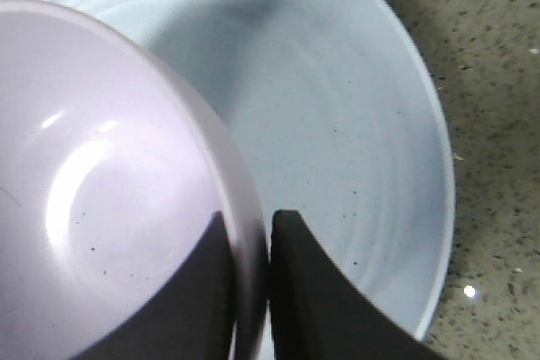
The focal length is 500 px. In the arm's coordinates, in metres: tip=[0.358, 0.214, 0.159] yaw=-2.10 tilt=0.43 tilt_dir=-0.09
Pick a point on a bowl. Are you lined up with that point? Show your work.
Bowl: at (56, 200)
Going straight down, the gripper lands at: (260, 248)
Error right in the picture ≈ -0.074 m
Error up in the picture ≈ 0.004 m
Picture right, in the arm's axes = (cos(yaw), sin(yaw)) = (cos(-2.10), sin(-2.10)) = (-0.505, -0.863)
Picture up, in the arm's axes = (-sin(yaw), cos(yaw)) = (0.863, -0.505)
Move = error right × picture right + error up × picture up = -0.074 × (-0.505, -0.863) + 0.004 × (0.863, -0.505) = (0.041, 0.062) m
New position = tip + move = (0.358, 0.214) + (0.041, 0.062) = (0.399, 0.276) m
Length of the move = √(0.041² + 0.062²) = 0.074 m
Lined up (within 0.02 m)? 0.074 ≥ 0.02, so no
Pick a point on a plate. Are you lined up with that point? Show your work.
Plate: at (339, 98)
Going straight down, the gripper lands at: (260, 248)
Error right in the picture ≈ 0.017 m
Error up in the picture ≈ 0.042 m
Picture right, in the arm's axes = (cos(yaw), sin(yaw)) = (cos(-2.10), sin(-2.10)) = (-0.505, -0.863)
Picture up, in the arm's axes = (-sin(yaw), cos(yaw)) = (0.863, -0.505)
Move = error right × picture right + error up × picture up = 0.017 × (-0.505, -0.863) + 0.042 × (0.863, -0.505) = (0.028, -0.036) m
New position = tip + move = (0.358, 0.214) + (0.028, -0.036) = (0.386, 0.178) m
Length of the move = √(0.028² + (-0.036)²) = 0.046 m
Lined up (within 0.02 m)? 0.046 ≥ 0.02, so no
